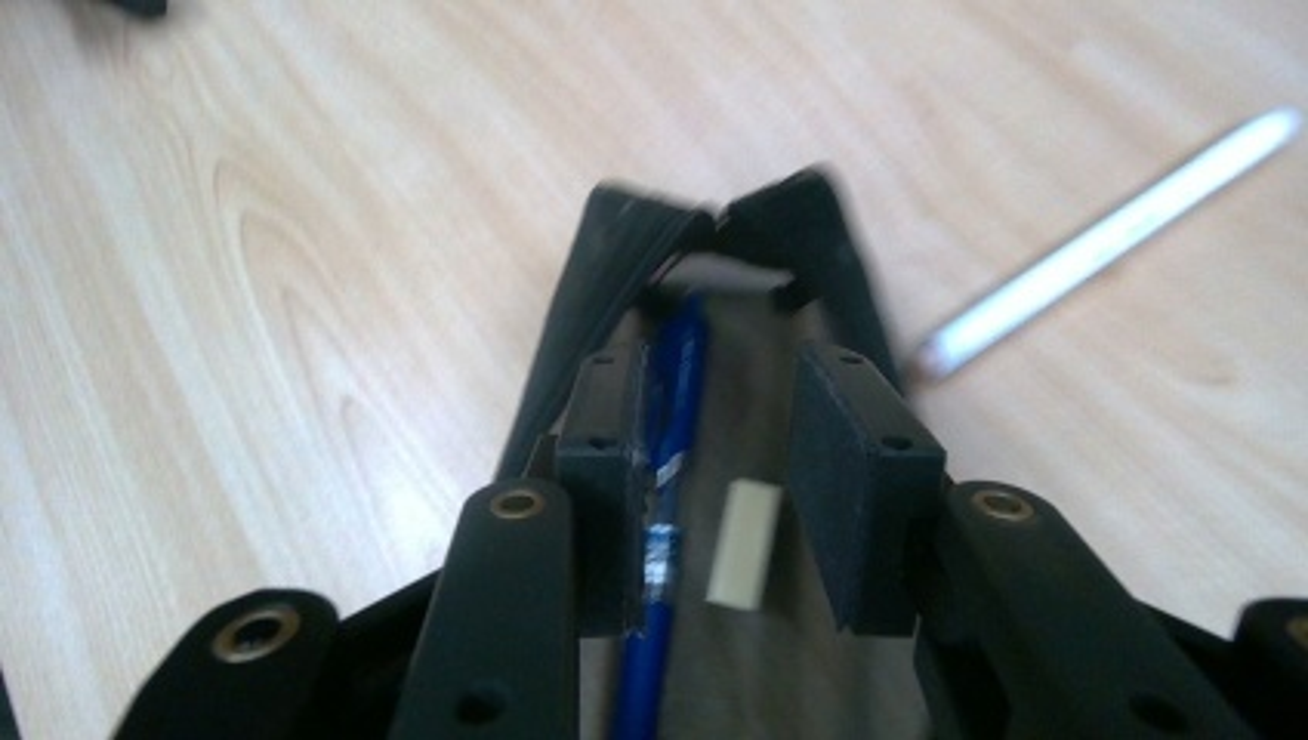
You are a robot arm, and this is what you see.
[INFO] estimated depth of the small cream eraser-like block: 18.1 centimetres
[INFO] the small cream eraser-like block est. width: 1.3 centimetres
[INFO] true length of the small cream eraser-like block: 3.4 centimetres
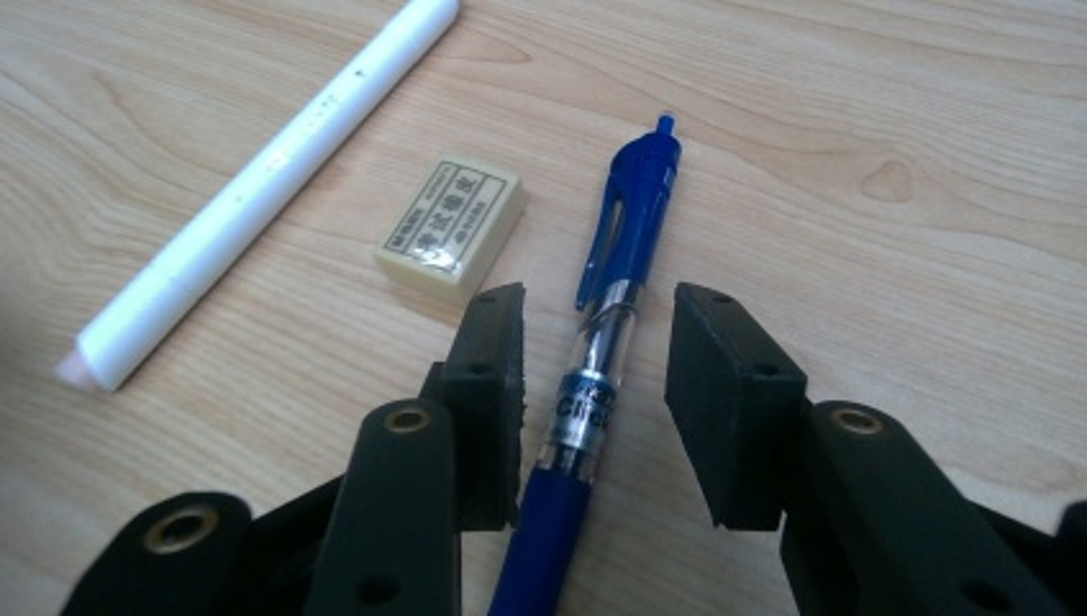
[INFO] estimated depth of the white pen near (255, 180): 13.6 centimetres
[INFO] the cream eraser est. width: 2.3 centimetres
[INFO] true length of the cream eraser: 3.3 centimetres
